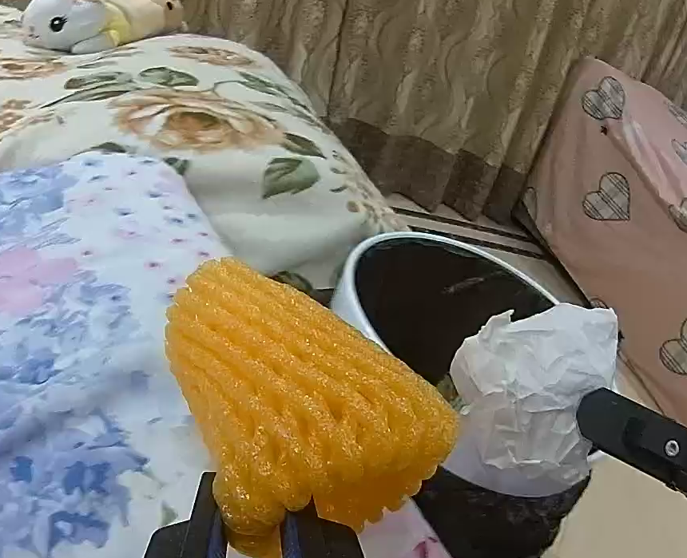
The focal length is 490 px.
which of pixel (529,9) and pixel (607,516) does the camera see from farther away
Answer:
Pixel (529,9)
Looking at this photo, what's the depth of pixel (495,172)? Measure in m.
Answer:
1.83 m
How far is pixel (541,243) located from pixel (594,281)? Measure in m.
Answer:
0.34 m
